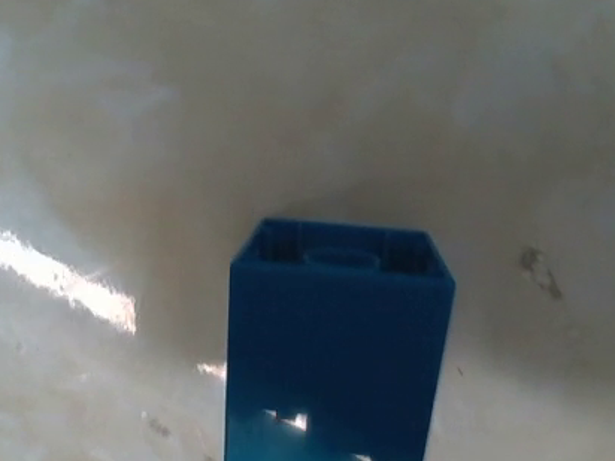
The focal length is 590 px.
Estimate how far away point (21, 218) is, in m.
0.118
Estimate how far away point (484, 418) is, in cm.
12.2
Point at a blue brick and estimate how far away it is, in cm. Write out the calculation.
Pixel: (339, 308)
Edges: (227, 355), (438, 374)
Apparent size = sqrt((438 - 227)^2 + (374 - 355)^2) = 212 px
Real size: about 3.1 cm
Depth = focal length * real size / apparent size = 590 * 3.1 / 212 = 8.6 cm
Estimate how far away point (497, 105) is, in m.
0.100
